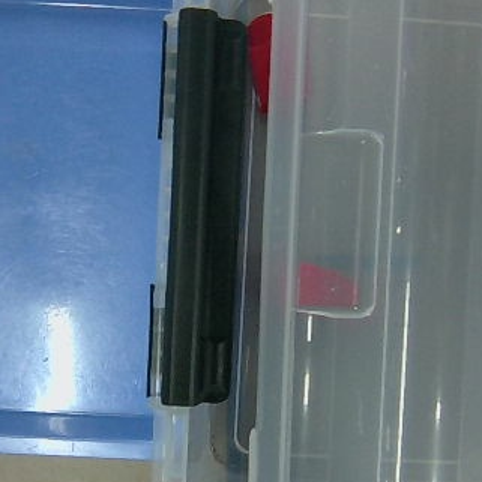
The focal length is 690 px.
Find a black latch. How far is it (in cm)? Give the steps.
Location: (212, 89)
Edge pixels: (194, 405), (215, 13)
Size in the image = sqrt((215 - 194)^2 + (405 - 13)^2) = 393 px
Actual size ≈ 17.8 cm
Distance = focal length * actual size / size in the image = 690 * 17.8 / 393 = 31.3 cm
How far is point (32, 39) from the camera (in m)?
0.482
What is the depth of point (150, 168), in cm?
48.7
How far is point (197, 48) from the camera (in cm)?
31.4
